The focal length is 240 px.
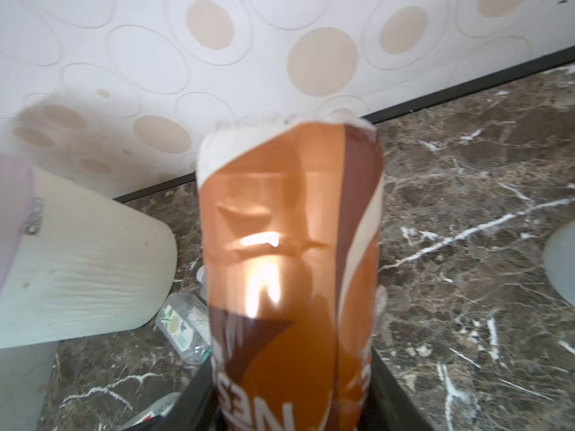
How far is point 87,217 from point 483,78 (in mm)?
624

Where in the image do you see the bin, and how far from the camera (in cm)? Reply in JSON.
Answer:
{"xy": [78, 261], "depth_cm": 34.4}

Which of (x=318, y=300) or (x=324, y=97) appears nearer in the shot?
(x=318, y=300)

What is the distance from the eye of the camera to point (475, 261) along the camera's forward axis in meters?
0.282

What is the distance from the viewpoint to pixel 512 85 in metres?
0.316

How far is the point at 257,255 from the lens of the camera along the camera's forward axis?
2.15 inches

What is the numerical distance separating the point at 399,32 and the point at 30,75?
0.530 metres

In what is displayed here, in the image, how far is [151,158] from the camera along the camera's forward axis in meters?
0.560

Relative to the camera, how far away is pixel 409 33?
31.0 cm

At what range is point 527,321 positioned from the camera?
0.247m

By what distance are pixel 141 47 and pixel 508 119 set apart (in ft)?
1.636

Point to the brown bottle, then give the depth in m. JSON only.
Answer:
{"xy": [292, 261], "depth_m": 0.054}

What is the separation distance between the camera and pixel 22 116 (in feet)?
1.434

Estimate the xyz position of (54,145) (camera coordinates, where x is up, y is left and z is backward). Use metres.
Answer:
(0.137, 0.484, -0.512)

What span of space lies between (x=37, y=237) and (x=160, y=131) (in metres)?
0.257

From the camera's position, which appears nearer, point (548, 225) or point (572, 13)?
point (548, 225)

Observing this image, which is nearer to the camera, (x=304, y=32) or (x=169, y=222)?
(x=304, y=32)

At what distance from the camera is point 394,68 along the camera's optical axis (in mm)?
355

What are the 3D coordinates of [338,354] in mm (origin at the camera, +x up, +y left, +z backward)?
(-31, -12, -58)
